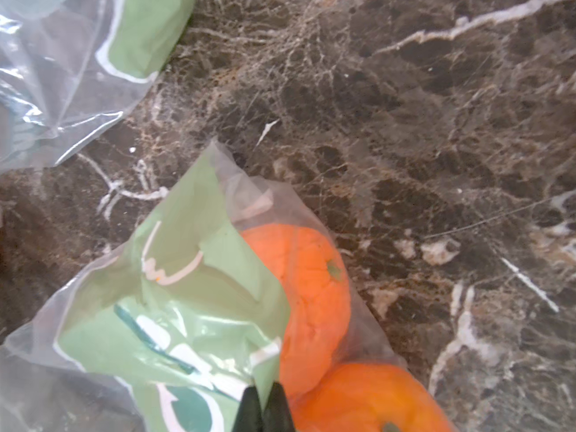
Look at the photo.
How much farther than pixel 210,406 is pixel 297,166 from the camera? I need it in centimeters. Just the number. -> 5.9
What depth does the camera see pixel 369,158 at? I need it in centimeters. Just the number. -> 16.0
Depth of pixel 478,85 from the viewer? I need it in centimeters. Just the number. -> 14.6
